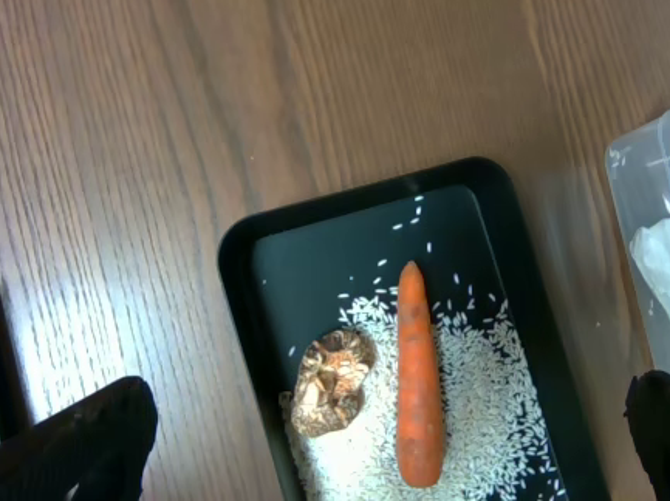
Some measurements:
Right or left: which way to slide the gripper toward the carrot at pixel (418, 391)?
right
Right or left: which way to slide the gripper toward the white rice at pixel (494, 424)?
right
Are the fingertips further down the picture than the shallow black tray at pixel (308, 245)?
yes
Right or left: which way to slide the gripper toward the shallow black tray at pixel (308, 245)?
left
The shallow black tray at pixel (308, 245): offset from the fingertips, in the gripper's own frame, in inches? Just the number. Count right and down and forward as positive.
-2.1, 3.3, 8.5
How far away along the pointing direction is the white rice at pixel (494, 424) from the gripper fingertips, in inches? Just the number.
6.9
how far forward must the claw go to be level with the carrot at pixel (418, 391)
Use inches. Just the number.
6.3
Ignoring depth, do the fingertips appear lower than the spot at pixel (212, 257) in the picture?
yes
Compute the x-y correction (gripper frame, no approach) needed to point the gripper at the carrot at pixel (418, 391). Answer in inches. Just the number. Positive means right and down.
0.6, 6.2
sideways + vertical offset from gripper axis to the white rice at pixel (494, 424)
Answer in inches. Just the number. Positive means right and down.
2.7, 7.8
